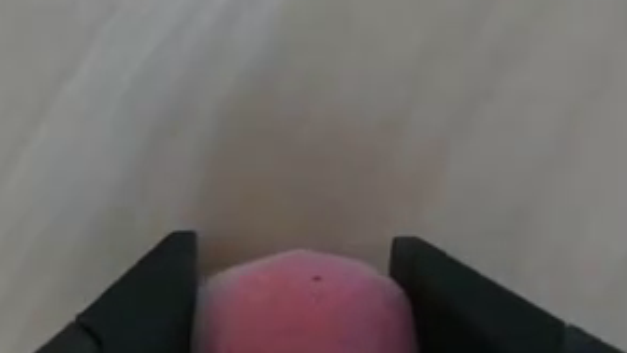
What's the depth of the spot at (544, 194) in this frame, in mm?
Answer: The spot at (544, 194) sits about 117 millimeters away.
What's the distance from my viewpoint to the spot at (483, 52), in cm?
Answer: That's 11.4 centimeters.
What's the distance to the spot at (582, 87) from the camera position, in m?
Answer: Around 0.117 meters.
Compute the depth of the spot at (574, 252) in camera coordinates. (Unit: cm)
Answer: Estimated at 11.8 centimeters.
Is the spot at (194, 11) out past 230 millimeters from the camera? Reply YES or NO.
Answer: NO.
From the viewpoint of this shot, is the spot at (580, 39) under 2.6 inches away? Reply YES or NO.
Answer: NO.
